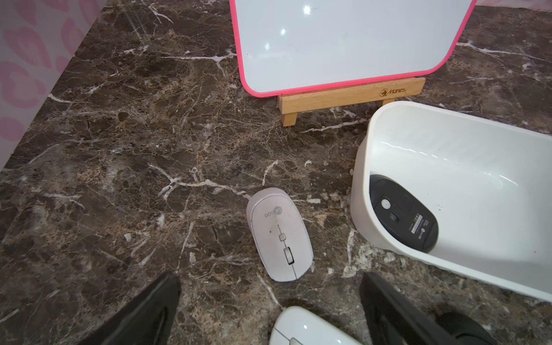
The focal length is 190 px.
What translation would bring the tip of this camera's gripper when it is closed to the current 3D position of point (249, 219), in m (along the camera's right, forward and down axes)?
(-0.022, 0.120, -0.001)

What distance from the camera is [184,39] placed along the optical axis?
35.7cm

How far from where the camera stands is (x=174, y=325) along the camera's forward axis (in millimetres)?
197

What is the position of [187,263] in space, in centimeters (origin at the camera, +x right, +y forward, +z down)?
(-9.3, 21.8, 9.7)

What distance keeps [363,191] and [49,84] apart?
1.724 ft

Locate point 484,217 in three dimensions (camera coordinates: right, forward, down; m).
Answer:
(0.266, 0.239, 0.052)

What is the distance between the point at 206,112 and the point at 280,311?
10.42 inches

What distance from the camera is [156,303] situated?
0.242 ft

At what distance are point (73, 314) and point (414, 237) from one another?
14.26 inches

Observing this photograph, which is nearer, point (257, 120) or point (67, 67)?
point (257, 120)

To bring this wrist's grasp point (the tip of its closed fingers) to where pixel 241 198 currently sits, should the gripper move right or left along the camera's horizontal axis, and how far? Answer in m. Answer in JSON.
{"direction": "left", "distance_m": 0.036}

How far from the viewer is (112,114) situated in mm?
292

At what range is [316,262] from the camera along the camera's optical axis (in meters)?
0.221

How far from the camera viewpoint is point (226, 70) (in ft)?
1.083

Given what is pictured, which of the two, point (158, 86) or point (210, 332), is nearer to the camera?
point (210, 332)

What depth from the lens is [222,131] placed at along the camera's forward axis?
28.3 cm

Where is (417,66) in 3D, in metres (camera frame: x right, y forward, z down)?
(0.194, 0.253, -0.129)

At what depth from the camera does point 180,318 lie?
0.654ft

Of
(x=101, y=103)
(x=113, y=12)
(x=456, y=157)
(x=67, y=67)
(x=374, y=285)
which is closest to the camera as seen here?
(x=374, y=285)

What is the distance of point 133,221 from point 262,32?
0.823 ft

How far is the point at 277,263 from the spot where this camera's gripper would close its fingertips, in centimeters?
11.4

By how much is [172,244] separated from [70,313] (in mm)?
113

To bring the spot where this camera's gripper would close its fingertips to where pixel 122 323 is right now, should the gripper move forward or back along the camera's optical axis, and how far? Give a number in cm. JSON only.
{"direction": "back", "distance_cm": 3.4}

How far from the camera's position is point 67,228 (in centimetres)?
23.0

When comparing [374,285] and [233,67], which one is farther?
[233,67]

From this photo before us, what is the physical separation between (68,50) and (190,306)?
0.498 meters

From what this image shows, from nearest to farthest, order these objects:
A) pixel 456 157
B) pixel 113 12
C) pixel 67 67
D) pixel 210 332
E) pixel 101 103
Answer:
pixel 210 332 < pixel 456 157 < pixel 101 103 < pixel 67 67 < pixel 113 12
